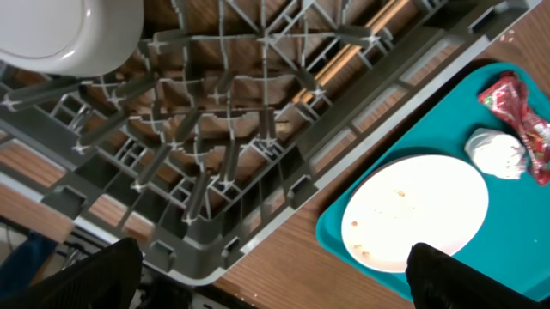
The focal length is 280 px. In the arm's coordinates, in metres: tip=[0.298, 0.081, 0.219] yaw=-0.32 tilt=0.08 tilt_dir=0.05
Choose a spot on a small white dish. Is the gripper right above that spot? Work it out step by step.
Small white dish: at (418, 202)
Spot straight below the gripper: (261, 100)
Offset right in the image ≈ 0.204 m
Offset up in the image ≈ -0.136 m
Image right, in the arm's axes = (cos(yaw), sin(yaw)) = (cos(-0.32), sin(-0.32)) = (0.949, -0.315)
Image up, in the arm's axes = (-sin(yaw), cos(yaw)) = (0.315, 0.949)
Move = offset right · image right + offset up · image up = 0.204 · (0.949, -0.315) + (-0.136) · (0.315, 0.949) = (0.151, -0.193) m
Target = tip + move = (0.298, 0.081) + (0.151, -0.193) = (0.449, -0.112) m
Distance to move = √(0.151² + (-0.193)²) = 0.245 m
Lined up (within 0.02 m)? 0.245 ≥ 0.02, so no
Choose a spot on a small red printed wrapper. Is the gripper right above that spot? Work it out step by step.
Small red printed wrapper: at (503, 98)
Spot straight below the gripper: (261, 100)
Offset right in the image ≈ 0.260 m
Offset up in the image ≈ 0.005 m
Image right, in the arm's axes = (cos(yaw), sin(yaw)) = (cos(-0.32), sin(-0.32)) = (0.949, -0.315)
Image up, in the arm's axes = (-sin(yaw), cos(yaw)) = (0.315, 0.949)
Move = offset right · image right + offset up · image up = 0.260 · (0.949, -0.315) + 0.005 · (0.315, 0.949) = (0.248, -0.077) m
Target = tip + move = (0.298, 0.081) + (0.248, -0.077) = (0.546, 0.004) m
Distance to move = √(0.248² + (-0.077)²) = 0.260 m
Lined up (within 0.02 m)? 0.260 ≥ 0.02, so no
